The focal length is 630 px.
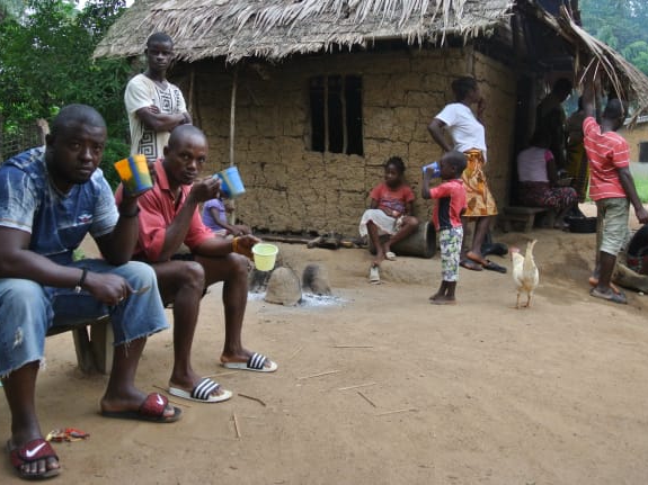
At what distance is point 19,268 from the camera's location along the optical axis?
6.89ft

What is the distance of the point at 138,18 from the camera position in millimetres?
8036

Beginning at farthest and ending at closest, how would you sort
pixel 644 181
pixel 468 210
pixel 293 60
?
pixel 644 181
pixel 293 60
pixel 468 210

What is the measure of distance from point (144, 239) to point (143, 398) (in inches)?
26.5

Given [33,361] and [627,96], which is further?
[627,96]

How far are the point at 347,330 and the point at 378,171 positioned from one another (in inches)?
133

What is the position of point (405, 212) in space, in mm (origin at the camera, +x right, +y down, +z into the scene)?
(862, -323, 6738)

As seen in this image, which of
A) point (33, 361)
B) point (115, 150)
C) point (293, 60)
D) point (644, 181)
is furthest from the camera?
point (644, 181)

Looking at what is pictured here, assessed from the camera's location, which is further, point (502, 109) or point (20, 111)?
point (20, 111)

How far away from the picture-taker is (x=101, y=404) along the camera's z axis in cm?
259

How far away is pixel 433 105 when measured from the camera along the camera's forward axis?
6.73 meters

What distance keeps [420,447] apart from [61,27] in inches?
453

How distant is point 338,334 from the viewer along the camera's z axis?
3954mm

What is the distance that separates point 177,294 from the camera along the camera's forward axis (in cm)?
272

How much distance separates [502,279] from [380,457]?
3920mm

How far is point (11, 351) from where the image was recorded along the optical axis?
2.05m

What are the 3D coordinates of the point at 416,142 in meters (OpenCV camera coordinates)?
(0.99, -1.08, 6.81)

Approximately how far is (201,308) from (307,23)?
11.8 ft

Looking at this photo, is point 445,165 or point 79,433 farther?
point 445,165

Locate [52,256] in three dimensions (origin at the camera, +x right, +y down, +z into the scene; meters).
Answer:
(-1.04, 0.05, 2.43)

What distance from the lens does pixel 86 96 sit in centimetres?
1104

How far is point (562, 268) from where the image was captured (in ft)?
21.6

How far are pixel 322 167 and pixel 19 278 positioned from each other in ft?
18.1
